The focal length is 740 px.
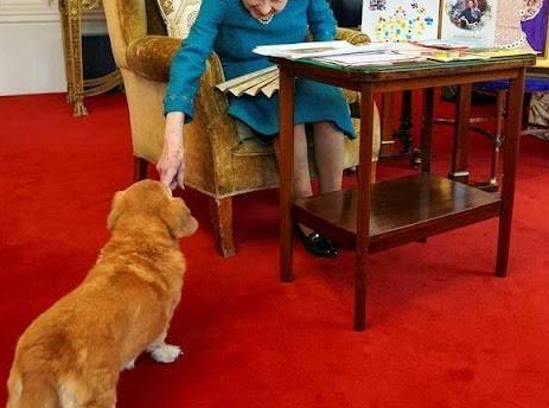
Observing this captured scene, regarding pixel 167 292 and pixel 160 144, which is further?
pixel 160 144

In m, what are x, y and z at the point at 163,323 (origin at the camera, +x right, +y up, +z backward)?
(-0.23, -0.24, -1.50)

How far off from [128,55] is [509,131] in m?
1.23

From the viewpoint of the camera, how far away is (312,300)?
78.0 inches

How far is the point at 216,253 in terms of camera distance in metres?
2.30

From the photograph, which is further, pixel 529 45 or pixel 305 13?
pixel 529 45

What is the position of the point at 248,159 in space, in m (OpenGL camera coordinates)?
(-0.08, 0.13, -2.23)

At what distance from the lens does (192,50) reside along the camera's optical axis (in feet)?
6.73

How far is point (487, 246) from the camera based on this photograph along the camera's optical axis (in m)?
2.37

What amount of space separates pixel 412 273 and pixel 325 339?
0.50 metres

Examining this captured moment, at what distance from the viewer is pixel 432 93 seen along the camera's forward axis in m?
2.53

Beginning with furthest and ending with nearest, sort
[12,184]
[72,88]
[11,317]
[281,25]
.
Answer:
[72,88]
[12,184]
[281,25]
[11,317]

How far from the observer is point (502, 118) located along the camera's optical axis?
3.13 metres

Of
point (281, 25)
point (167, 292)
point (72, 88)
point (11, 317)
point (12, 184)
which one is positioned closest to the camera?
point (167, 292)

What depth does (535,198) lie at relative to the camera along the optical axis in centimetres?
287

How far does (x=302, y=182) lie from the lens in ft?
7.33

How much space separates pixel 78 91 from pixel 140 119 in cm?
179

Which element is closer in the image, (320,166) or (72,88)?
(320,166)

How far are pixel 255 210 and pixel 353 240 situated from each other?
952mm

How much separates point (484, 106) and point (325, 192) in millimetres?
2995

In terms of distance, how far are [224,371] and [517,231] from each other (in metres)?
1.31

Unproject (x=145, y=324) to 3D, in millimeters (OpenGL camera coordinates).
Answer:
(-245, -229, -1410)

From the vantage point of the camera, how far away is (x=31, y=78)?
4949 millimetres
